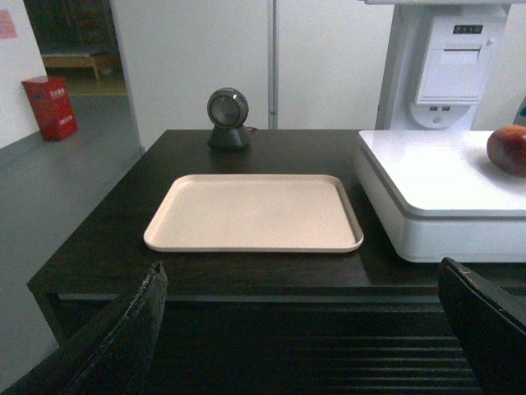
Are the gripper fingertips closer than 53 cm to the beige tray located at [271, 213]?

yep

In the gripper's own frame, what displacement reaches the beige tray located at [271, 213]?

0.6 cm to the left, 20.6 cm down, 36.4 cm forward

